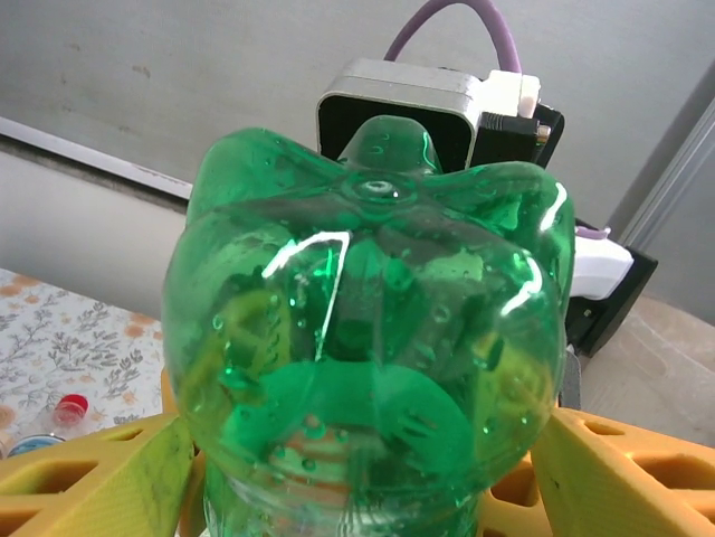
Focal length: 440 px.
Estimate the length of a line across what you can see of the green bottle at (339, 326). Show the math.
Actual size: about 6.9 cm
Edge pixels: (163, 326), (563, 326)
Apparent size = 563 - 163 = 400 px
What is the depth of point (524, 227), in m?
0.08
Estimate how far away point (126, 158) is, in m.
0.75
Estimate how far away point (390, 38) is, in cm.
64.5
